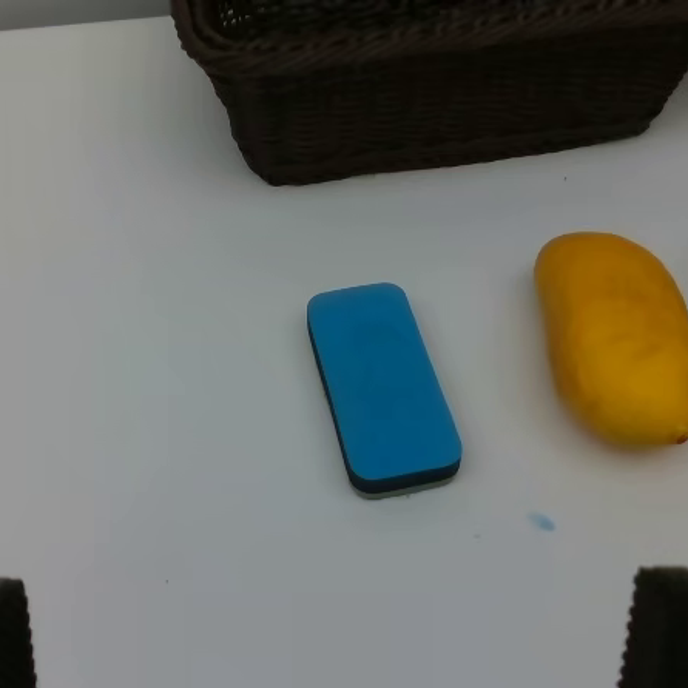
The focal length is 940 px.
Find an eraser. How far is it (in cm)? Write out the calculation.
Location: (381, 387)
Endpoints: (329, 403), (436, 373)
Size in the image = sqrt((436 - 329)^2 + (403 - 373)^2) = 111 px
Actual size: about 5.0 cm
Distance from the camera = focal length * actual size / size in the image = 940 * 5.0 / 111 = 42.3 cm
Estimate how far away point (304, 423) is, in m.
0.427
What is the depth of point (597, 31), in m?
0.460
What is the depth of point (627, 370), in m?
0.381
